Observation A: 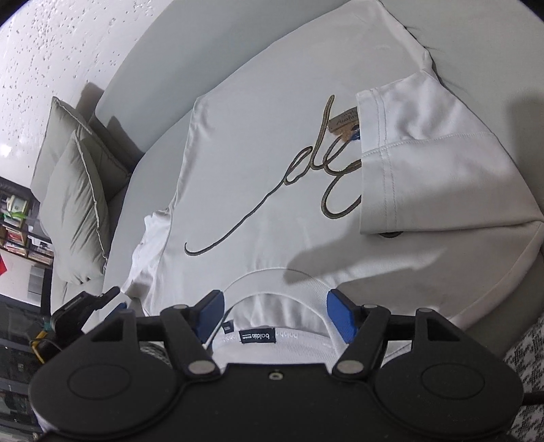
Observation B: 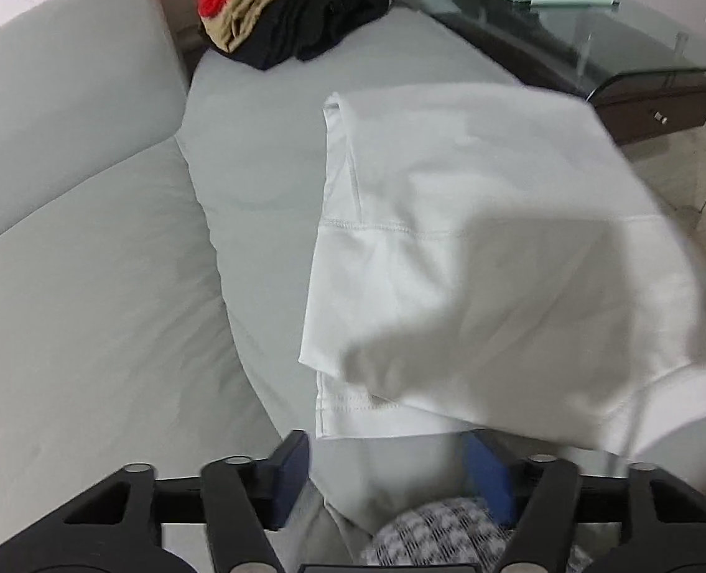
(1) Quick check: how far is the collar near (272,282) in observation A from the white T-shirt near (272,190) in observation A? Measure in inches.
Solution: 3.6in.
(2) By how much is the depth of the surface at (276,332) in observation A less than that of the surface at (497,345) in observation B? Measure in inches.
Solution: 2.4in.
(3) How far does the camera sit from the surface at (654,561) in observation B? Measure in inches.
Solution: 2.0in.
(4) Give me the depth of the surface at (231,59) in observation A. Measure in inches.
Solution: 17.5in.
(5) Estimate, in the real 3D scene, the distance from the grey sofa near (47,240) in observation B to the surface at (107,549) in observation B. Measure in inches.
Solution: 18.7in.
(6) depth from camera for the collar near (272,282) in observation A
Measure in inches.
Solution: 7.4in.
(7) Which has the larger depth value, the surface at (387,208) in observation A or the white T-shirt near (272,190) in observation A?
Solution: The white T-shirt near (272,190) in observation A.
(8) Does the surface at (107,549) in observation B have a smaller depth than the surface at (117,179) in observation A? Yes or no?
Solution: Yes.
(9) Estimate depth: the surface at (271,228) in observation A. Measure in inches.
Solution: 8.5in.
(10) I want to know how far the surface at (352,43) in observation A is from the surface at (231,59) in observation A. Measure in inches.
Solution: 11.9in.
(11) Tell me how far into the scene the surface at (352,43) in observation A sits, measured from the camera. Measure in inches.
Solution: 10.1in.
